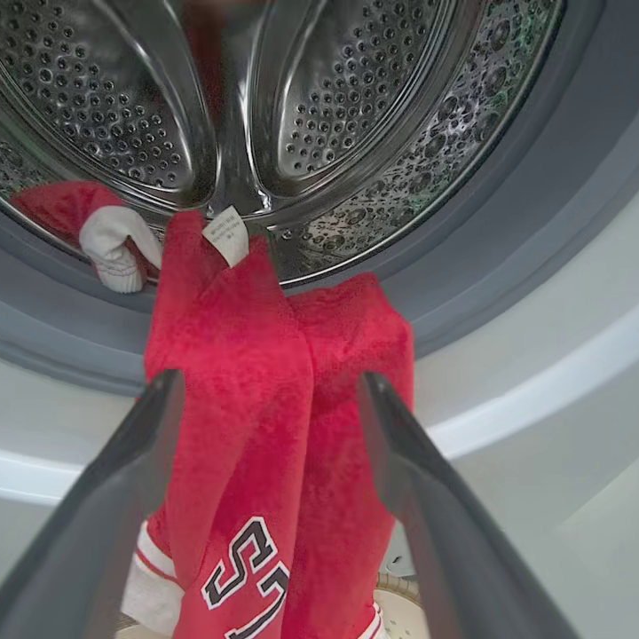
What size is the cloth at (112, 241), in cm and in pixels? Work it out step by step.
True size ≈ 6.7 cm
Opposite edges: (47, 185), (148, 272)
Apparent size = √((148 - 47)² + (272 - 185)²) = 133 px
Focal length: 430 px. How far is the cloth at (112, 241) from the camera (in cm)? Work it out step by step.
Distance from the camera = focal length · true size / apparent size = 430 · 6.7 / 133 = 21.7 cm
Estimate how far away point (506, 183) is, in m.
0.192
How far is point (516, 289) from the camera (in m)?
0.192
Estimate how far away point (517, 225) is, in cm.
18.3
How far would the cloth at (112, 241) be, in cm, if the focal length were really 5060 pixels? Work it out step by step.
Distance from the camera = focal length · true size / apparent size = 5060 · 6.7 / 133 = 254.9 cm
